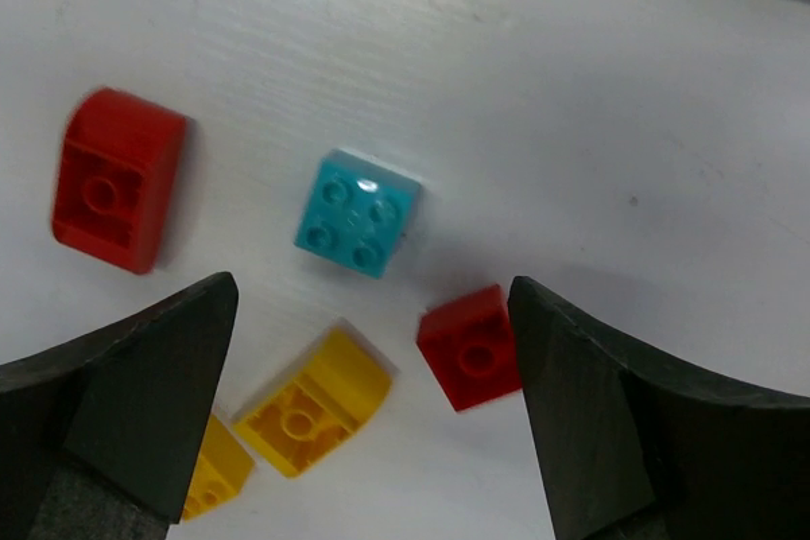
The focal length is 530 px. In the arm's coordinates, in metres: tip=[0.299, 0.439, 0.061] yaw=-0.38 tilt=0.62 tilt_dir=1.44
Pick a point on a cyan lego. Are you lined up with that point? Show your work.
Cyan lego: pixel (359, 209)
Spot straight below the gripper: (386, 262)
Offset right in the picture ≈ -0.009 m
Offset up in the picture ≈ 0.017 m
Picture right, in the arm's axes = (cos(yaw), sin(yaw)) = (cos(-0.38), sin(-0.38)) = (0.929, -0.371)
Picture up, in the arm's axes = (-sin(yaw), cos(yaw)) = (0.371, 0.929)
Move = offset right × picture right + offset up × picture up = -0.009 × (0.929, -0.371) + 0.017 × (0.371, 0.929) = (-0.002, 0.019) m
Goal = tip + move = (0.299, 0.439) + (-0.002, 0.019) = (0.297, 0.458) m
Distance to move = √((-0.002)² + 0.019²) = 0.019 m
Lined up (within 0.02 m)? 0.019 < 0.02, so yes
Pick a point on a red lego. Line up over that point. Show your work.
Red lego: pixel (123, 139)
Spot straight below the gripper: (386, 262)
Offset right in the picture ≈ -0.086 m
Offset up in the picture ≈ 0.038 m
Picture right, in the arm's axes = (cos(yaw), sin(yaw)) = (cos(-0.38), sin(-0.38)) = (0.929, -0.371)
Picture up, in the arm's axes = (-sin(yaw), cos(yaw)) = (0.371, 0.929)
Move = offset right × picture right + offset up × picture up = -0.086 × (0.929, -0.371) + 0.038 × (0.371, 0.929) = (-0.066, 0.067) m
Goal = tip + move = (0.299, 0.439) + (-0.066, 0.067) = (0.233, 0.506) m
Distance to move = √((-0.066)² + 0.067²) = 0.094 m
Lined up already (within 0.02 m)? 0.094 ≥ 0.02, so no
